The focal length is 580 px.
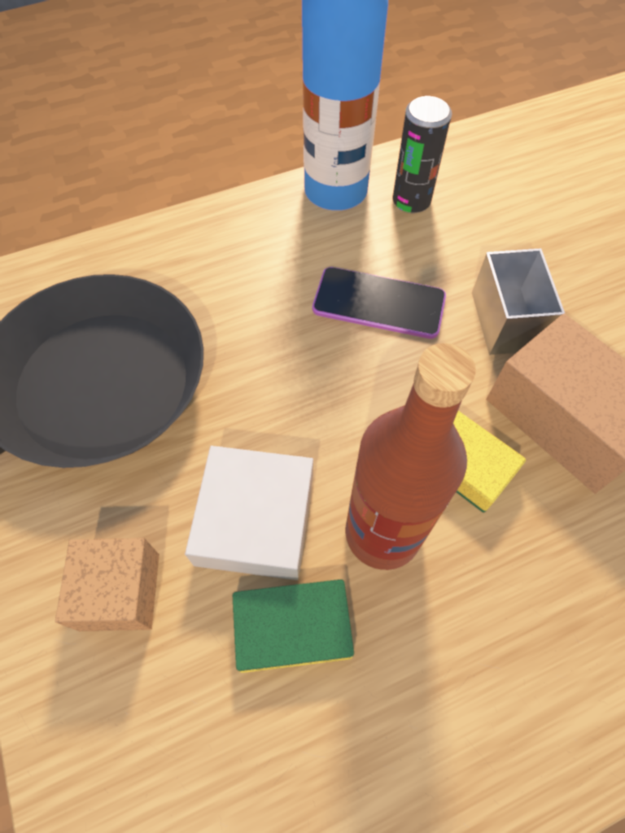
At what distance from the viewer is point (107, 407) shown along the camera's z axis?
2.074 feet

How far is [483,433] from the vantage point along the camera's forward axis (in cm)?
58.6

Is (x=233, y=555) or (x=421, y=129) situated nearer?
(x=233, y=555)

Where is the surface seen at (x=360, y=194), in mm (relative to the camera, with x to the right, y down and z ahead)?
(63, -294, 767)

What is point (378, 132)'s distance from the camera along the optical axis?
221.4cm

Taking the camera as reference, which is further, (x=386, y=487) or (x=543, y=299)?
(x=543, y=299)

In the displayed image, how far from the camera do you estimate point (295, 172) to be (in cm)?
81.0

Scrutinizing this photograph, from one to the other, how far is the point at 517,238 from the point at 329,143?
271 millimetres

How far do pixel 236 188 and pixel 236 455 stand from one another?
0.42m

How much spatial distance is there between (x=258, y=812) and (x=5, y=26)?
316.4cm

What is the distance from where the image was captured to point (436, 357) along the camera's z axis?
30.9cm

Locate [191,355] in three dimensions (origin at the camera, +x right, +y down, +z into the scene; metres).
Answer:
(-0.133, -0.068, 0.641)

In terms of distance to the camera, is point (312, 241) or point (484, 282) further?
point (312, 241)

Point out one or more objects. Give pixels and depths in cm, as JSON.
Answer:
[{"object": "box", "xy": [108, 585], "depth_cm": 49.1}, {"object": "bottle", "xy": [410, 463], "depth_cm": 36.7}]

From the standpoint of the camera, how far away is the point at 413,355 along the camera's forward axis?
26.33 inches

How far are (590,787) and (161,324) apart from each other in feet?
2.00

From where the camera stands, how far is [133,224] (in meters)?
0.76

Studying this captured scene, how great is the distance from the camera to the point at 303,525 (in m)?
0.53
